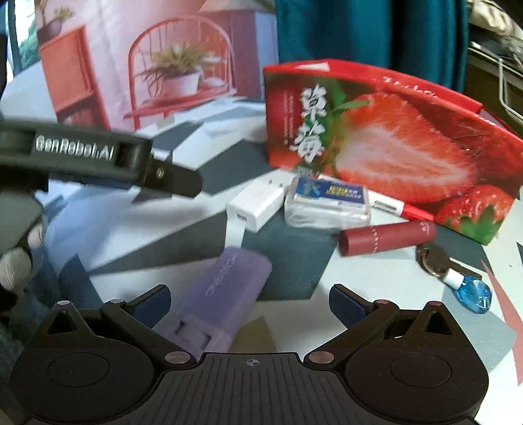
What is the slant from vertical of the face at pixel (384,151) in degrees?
0
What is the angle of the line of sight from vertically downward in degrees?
50
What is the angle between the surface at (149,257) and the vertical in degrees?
90
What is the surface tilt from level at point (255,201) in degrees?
3
